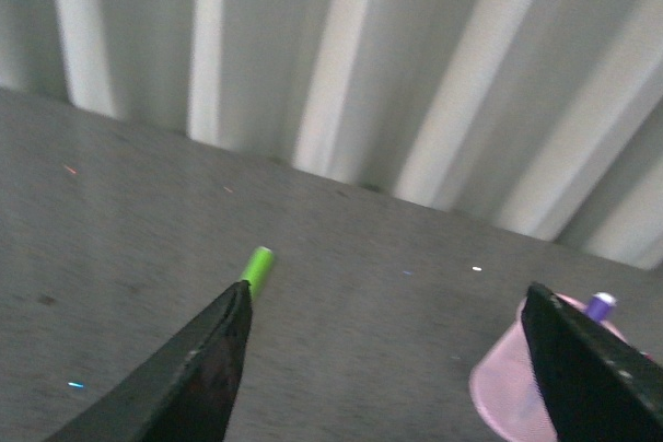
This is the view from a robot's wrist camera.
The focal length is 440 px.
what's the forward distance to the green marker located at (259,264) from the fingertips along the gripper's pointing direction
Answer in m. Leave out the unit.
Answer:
0.259
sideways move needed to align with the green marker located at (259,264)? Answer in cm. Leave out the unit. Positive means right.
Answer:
-8.9
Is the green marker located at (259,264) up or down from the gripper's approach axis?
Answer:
down
